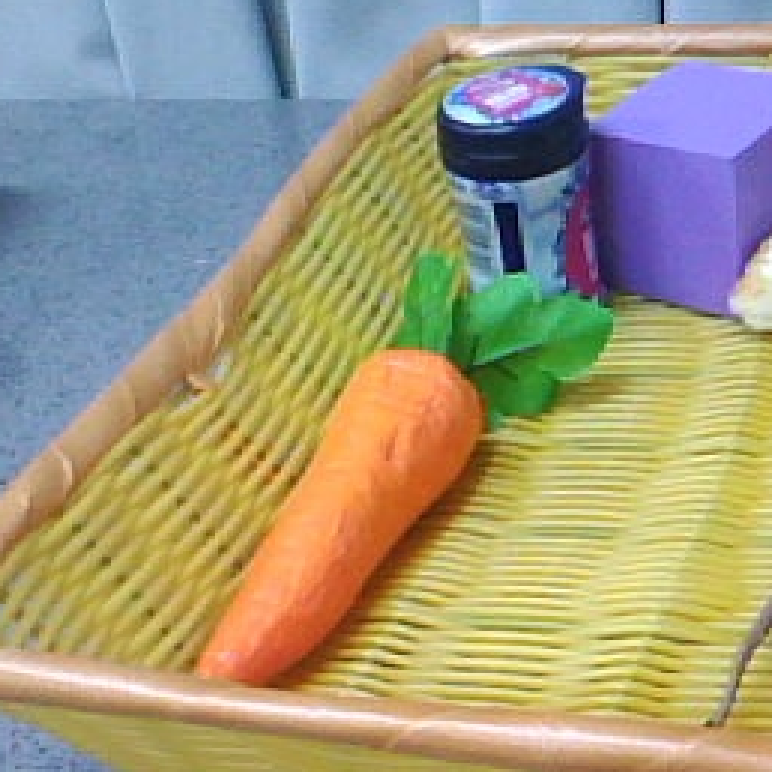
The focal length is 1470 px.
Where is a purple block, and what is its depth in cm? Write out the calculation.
Position in the image: (710, 178)
Edges: (713, 64), (713, 312)
Size in the image = 312 - 64 = 248 px
Actual size ≈ 8.6 cm
Depth = focal length × actual size / size in the image = 1470 × 8.6 / 248 = 51.0 cm
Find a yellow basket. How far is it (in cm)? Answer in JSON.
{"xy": [584, 755], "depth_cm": 24.9}
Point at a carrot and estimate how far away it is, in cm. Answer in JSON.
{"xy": [351, 501], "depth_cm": 38.1}
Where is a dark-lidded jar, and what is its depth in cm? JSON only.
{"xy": [516, 172], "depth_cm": 45.5}
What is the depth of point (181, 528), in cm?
37.4
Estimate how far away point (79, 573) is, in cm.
33.7
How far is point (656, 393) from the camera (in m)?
0.472
